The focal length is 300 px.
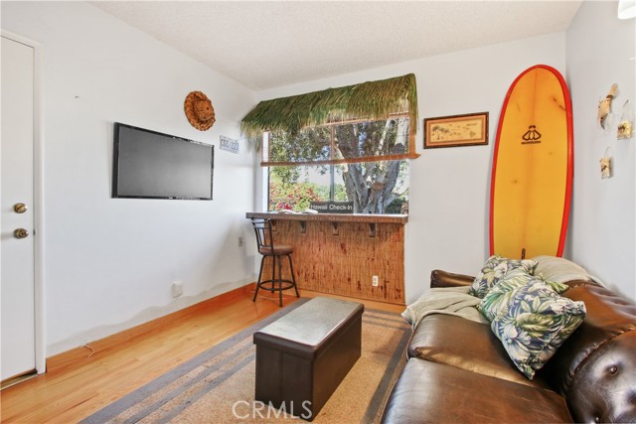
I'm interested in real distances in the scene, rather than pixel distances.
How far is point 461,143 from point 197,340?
3.10 m

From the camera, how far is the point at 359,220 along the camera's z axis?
319 cm

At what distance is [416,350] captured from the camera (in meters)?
1.52

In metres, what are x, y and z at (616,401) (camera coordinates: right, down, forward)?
(0.92, 0.59, 0.92)

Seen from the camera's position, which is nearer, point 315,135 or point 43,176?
point 43,176

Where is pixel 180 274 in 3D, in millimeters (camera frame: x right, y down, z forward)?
(-1418, 645, 3074)

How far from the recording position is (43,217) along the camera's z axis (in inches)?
80.2

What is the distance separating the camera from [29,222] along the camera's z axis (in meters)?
1.97

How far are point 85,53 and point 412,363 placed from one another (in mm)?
3062

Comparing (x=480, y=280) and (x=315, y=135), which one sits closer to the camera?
(x=480, y=280)

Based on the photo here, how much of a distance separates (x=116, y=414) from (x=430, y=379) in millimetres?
1656

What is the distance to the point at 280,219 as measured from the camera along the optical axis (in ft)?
12.4

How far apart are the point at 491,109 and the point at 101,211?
3.60 metres

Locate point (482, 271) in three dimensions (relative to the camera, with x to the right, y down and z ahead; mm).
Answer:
(1281, 464, 2324)

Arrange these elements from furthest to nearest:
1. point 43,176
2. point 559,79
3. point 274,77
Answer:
1. point 274,77
2. point 559,79
3. point 43,176

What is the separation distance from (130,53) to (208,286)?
2.41m

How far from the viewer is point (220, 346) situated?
243 centimetres

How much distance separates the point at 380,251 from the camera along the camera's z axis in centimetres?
339

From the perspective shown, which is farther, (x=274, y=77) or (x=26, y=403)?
(x=274, y=77)

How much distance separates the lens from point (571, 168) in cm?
250

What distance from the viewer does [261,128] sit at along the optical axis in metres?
3.81

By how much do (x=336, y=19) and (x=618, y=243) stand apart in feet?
8.10

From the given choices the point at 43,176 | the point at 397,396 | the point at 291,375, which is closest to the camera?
the point at 397,396
